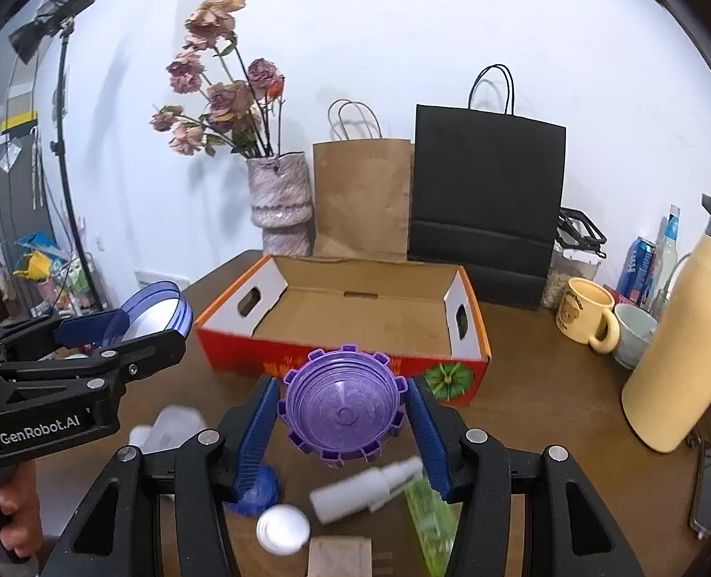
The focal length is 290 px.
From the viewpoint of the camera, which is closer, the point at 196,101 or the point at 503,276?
the point at 503,276

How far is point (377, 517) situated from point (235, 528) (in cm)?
11.8

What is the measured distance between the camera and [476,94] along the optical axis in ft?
1.373

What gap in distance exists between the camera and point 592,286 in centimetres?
38.3

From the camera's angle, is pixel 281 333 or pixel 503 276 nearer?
pixel 281 333

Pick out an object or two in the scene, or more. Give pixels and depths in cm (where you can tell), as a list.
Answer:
- white spray bottle [366, 490]: 18.4 cm
- green bottle [430, 523]: 15.2 cm
- purple notched cap [342, 409]: 11.2 cm
- open red cardboard box [347, 309]: 45.8 cm
- beige plug [340, 563]
- desk [538, 399]: 27.8 cm

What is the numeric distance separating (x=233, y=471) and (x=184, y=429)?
151 millimetres

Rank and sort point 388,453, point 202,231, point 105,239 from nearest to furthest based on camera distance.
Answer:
point 388,453 → point 202,231 → point 105,239

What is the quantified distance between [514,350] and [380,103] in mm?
494

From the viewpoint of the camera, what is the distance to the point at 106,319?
138 millimetres

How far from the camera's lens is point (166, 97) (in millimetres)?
607

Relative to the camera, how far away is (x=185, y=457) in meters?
0.057

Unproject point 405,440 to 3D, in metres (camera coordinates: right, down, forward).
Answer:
(0.050, 0.145, 0.250)

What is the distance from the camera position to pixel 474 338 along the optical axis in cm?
30.1

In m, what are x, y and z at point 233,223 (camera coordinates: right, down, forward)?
(-0.331, -0.182, 0.735)

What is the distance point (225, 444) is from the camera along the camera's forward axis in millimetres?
68

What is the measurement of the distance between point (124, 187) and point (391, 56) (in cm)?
105.2

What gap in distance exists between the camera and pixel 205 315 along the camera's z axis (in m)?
0.317
